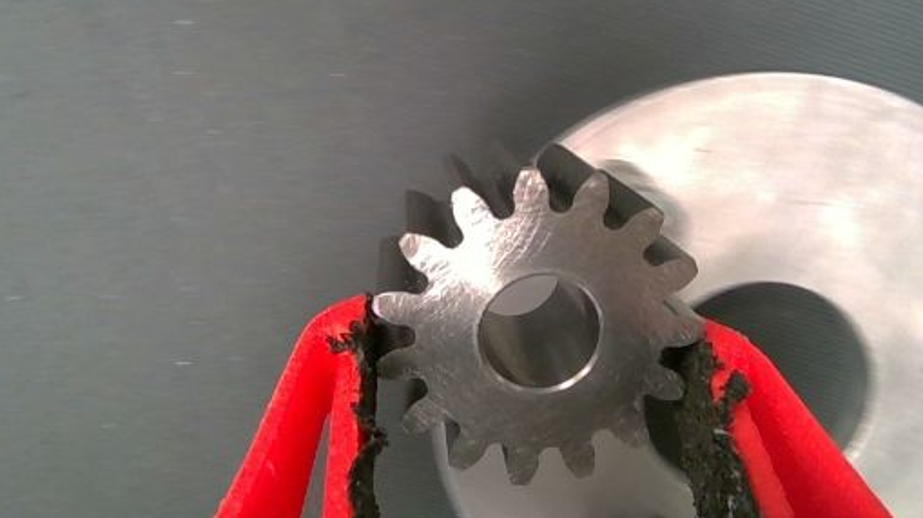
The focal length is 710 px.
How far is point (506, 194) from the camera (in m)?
0.087
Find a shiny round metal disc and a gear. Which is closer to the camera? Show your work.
Shiny round metal disc: at (831, 187), depth ≈ 14.0 cm
Gear: at (557, 221), depth ≈ 8.2 cm
Depths: 8.2 < 14.0
Closer to the camera: gear
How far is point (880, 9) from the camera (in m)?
0.142
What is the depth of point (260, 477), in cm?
6.6
